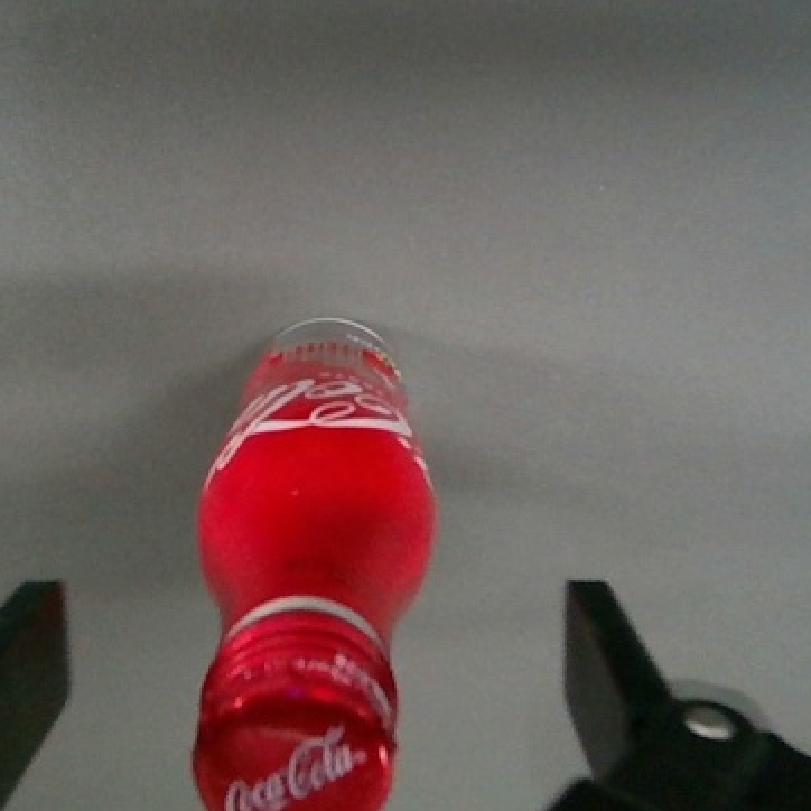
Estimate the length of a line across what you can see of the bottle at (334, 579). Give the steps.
True size ≈ 4.0 cm
Endpoints: (207, 576), (420, 582)
Size in pixels = √((420 - 207)² + (582 - 576)²) = 213 px
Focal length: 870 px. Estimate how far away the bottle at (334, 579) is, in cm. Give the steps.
Depth = focal length · true size / size in pixels = 870 · 4.0 / 213 = 16.3 cm
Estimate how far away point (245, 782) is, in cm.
11.5
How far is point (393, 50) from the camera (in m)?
0.275
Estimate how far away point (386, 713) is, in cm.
12.0
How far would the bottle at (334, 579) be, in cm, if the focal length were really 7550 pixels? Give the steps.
Depth = focal length · true size / size in pixels = 7550 · 4.0 / 213 = 141.8 cm
